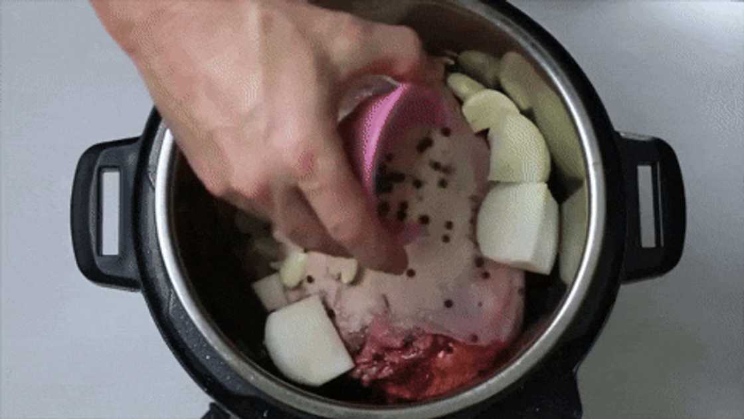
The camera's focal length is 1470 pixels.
1. The black pot handle at (92, 215), length end to end?
0.078 metres
